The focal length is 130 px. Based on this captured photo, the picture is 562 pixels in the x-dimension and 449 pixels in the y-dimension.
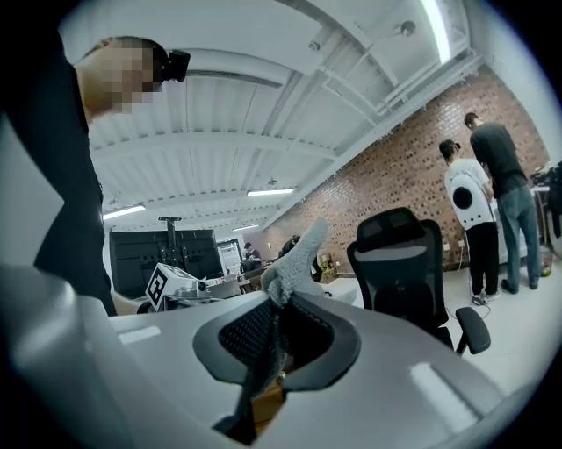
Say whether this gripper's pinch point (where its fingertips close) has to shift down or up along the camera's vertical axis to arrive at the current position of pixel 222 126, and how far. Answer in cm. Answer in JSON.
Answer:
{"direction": "up", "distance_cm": 136.3}

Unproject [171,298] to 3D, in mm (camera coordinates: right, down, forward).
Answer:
(-165, 111, 148)

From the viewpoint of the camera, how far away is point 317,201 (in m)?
3.399

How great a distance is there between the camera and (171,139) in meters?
1.216

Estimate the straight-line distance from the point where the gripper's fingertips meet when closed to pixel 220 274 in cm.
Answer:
170.0

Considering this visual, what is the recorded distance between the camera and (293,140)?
2.059 m

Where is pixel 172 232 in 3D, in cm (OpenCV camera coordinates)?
(-111.4, 8.3, 112.1)

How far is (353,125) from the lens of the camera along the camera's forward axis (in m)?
1.957

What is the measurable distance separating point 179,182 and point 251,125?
1.774m

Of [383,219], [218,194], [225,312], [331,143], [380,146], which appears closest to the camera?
[225,312]

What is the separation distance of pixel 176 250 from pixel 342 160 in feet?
10.462

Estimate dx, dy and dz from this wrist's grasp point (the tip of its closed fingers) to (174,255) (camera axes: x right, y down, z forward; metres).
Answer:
(-1.062, 0.254, 0.977)

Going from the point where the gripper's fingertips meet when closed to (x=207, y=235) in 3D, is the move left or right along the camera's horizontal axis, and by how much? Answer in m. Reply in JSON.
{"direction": "left", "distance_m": 0.945}

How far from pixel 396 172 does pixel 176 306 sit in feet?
9.028

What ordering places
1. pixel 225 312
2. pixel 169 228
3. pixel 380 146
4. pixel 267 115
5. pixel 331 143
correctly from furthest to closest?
pixel 331 143, pixel 380 146, pixel 267 115, pixel 169 228, pixel 225 312

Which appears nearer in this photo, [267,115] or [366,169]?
[267,115]

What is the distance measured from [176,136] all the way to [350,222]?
3.337 metres

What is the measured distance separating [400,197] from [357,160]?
1100 millimetres

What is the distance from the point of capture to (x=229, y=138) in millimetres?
1582

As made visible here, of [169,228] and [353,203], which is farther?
[353,203]

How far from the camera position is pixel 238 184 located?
300.4 cm

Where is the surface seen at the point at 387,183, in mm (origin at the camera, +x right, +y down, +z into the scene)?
(1814, -708, 1882)

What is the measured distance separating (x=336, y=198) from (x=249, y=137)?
7.157 feet

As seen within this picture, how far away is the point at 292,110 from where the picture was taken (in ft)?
4.957

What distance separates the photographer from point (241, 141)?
1.669m

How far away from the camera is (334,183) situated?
2.865 m

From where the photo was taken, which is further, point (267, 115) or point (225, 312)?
point (267, 115)
